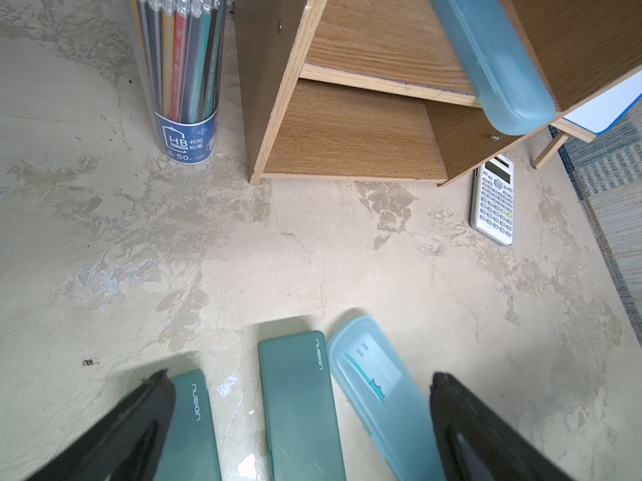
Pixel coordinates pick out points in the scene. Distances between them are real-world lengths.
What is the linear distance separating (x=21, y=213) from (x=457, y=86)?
16.14 inches

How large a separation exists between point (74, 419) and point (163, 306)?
0.102 meters

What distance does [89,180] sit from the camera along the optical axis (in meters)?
0.261

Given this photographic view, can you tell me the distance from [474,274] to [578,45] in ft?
0.910

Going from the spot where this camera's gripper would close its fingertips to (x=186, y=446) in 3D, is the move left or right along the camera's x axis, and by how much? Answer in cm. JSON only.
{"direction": "left", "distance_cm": 10.4}

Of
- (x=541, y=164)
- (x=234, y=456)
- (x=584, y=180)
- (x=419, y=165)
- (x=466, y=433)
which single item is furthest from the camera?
(x=584, y=180)

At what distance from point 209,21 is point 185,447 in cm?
30.1

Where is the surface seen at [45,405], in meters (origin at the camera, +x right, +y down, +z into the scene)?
(-0.224, 0.126, 0.207)

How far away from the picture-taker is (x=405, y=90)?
218 mm

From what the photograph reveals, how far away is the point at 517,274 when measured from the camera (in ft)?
1.537

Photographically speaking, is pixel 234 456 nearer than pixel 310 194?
Yes

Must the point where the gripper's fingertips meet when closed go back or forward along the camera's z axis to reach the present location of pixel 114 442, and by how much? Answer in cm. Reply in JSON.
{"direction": "back", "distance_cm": 3.4}

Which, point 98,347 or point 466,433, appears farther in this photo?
point 98,347

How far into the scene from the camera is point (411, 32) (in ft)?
0.763

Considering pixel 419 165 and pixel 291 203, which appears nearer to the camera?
pixel 291 203

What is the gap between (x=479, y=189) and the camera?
470 millimetres

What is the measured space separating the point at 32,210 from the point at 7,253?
0.041 m

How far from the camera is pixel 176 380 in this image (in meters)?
0.228

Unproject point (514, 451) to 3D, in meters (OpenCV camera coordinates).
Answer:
(0.045, 0.046, 0.067)

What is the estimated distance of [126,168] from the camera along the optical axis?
10.95 inches

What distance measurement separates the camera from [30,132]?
25.2cm

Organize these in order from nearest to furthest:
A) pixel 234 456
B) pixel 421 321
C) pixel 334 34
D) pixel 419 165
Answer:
pixel 334 34 → pixel 234 456 → pixel 421 321 → pixel 419 165

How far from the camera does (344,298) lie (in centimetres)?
33.5

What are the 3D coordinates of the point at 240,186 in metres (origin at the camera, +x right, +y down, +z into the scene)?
(-0.099, -0.062, 0.323)

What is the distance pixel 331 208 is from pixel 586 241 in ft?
1.862

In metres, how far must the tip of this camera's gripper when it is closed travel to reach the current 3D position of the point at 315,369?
0.192

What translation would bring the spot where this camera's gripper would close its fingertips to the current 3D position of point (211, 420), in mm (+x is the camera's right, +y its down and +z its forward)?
(-89, 97, 134)
